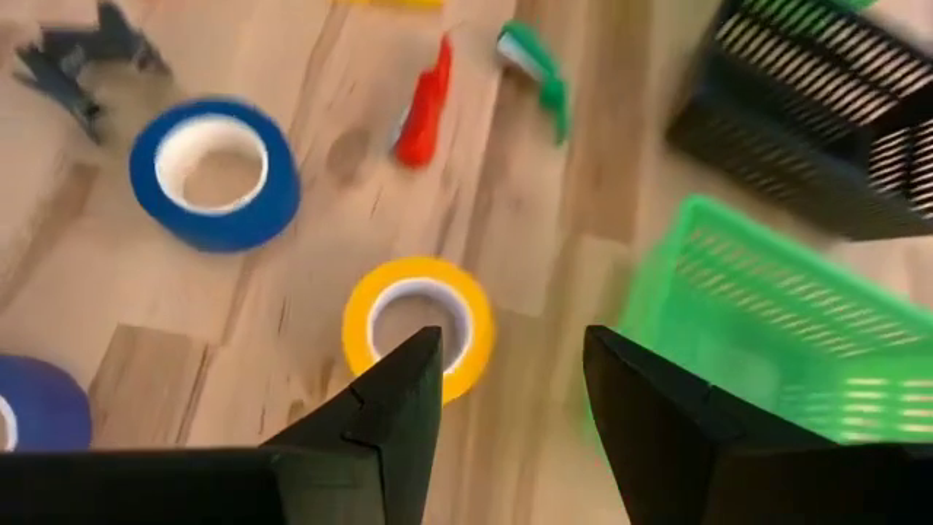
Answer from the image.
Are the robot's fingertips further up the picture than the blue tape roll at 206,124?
No.
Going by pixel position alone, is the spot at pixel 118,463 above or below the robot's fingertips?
Below.
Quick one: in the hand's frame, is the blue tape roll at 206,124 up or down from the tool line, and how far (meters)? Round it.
Up by 0.04 m.
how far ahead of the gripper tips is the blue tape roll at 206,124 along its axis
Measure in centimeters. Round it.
Roughly 12 cm.
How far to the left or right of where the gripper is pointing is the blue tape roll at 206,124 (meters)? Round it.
Left by 0.13 m.
